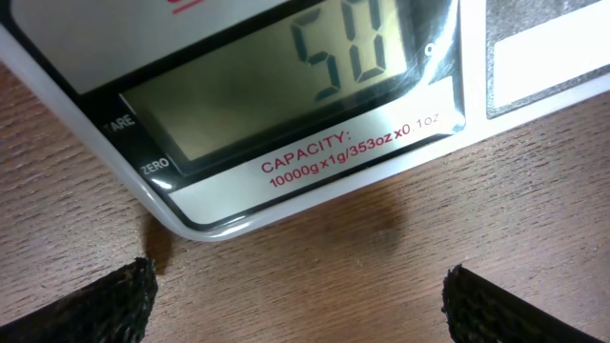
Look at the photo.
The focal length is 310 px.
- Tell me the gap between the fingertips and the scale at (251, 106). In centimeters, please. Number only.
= 5.9
